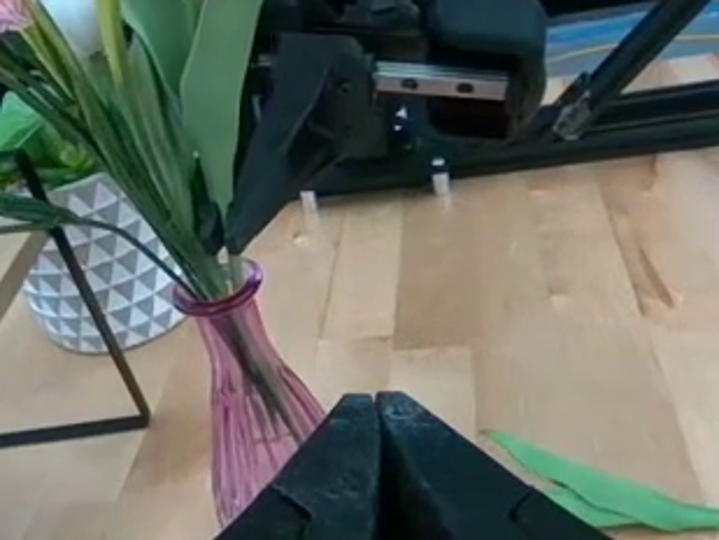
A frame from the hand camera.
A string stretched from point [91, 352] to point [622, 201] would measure 38.5 centimetres.
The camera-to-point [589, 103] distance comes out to 59.7 centimetres.
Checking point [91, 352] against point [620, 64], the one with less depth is point [91, 352].
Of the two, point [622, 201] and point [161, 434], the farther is point [622, 201].
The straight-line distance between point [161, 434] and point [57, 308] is 12.5 centimetres.
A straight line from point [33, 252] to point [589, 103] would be 43.2 centimetres long.
